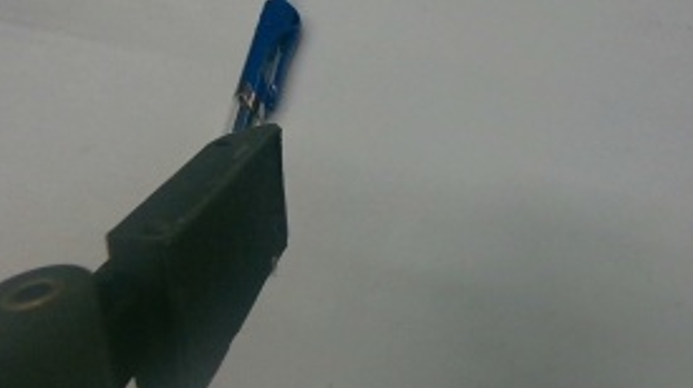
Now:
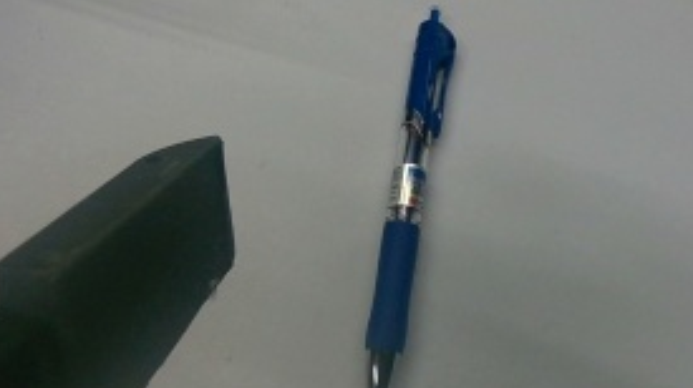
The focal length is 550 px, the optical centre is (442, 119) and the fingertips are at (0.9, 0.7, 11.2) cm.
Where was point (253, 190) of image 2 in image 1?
[72, 175]
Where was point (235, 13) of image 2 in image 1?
[79, 8]
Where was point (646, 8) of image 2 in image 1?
out of view
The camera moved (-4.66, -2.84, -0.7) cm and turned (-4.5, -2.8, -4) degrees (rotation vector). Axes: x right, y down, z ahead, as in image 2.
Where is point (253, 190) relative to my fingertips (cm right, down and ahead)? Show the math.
Match in image 1: (72, 175)
Lens distortion: small
With the camera's turn undone = (72, 175) rotated by (4.5, 2.8, 4) degrees = (109, 106)
Shift in x = 109 - 253 = -144 px
Pixels from centre = 109 - 442 = -333 px
Depth = (focal length * move right - pixels from centre * move ahead) / shift = (550 * (-4.66) - (-333) * (-0.7)) / (-144) = (-2563 - 233.1) / (-144) = -2796.1 / (-144) = 19.4 cm
Right of the camera = (x - centre x) * depth / focal length = (253 - 442) * 19.4 / 550 = -6.7 cm
Down from the camera = (y - centre y) * depth / focal length = (190 - 119) * 19.4 / 550 = 2.5 cm
Offset = (right, down, depth) - fingertips = (-6.7, 2.5, 19.4) - (0.9, 0.7, 11.2) = (-7.6, 1.8, 8.2) cm
Between the fingers? no
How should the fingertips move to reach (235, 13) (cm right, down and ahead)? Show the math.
Match in image 1: (79, 8)
Lens distortion: small
With the camera's turn undone = (79, 8) rotated by (4.5, 2.8, 4) degrees = (119, -58)
Shift in x = 119 - 235 = -116 px
Pixels from centre = 119 - 442 = -323 px
Depth = (focal length * move right - pixels from centre * move ahead) / shift = (550 * (-4.66) - (-323) * (-0.7)) / (-116) = (-2563 - 226.1) / (-116) = -2789.1 / (-116) = 24.0 cm
Right of the camera = (x - centre x) * depth / focal length = (235 - 442) * 24.0 / 550 = -9.0 cm
Down from the camera = (y - centre y) * depth / focal length = (13 - 119) * 24.0 / 550 = -4.6 cm
Offset = (right, down, depth) - fingertips = (-9.0, -4.6, 24.0) - (0.9, 0.7, 11.2) = (-9.9, -5.3, 12.8) cm
Between the fingers? no
